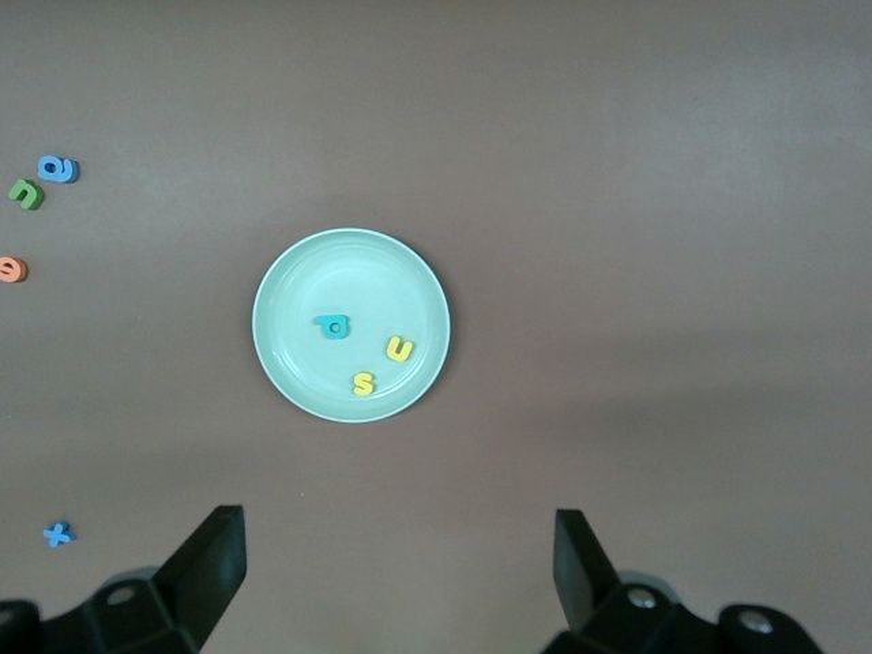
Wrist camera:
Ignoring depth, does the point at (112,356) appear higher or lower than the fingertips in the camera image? Higher.
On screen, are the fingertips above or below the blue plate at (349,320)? Below.
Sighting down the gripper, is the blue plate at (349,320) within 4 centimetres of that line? No.
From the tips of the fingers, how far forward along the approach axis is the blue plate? 39.5 centimetres.
